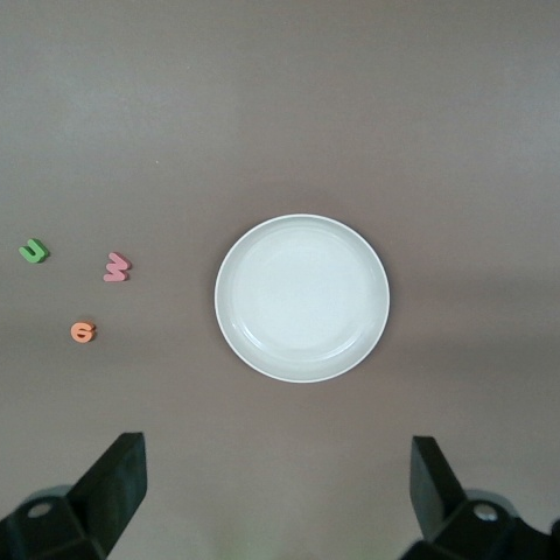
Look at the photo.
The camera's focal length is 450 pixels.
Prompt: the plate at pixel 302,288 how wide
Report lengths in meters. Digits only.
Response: 0.198

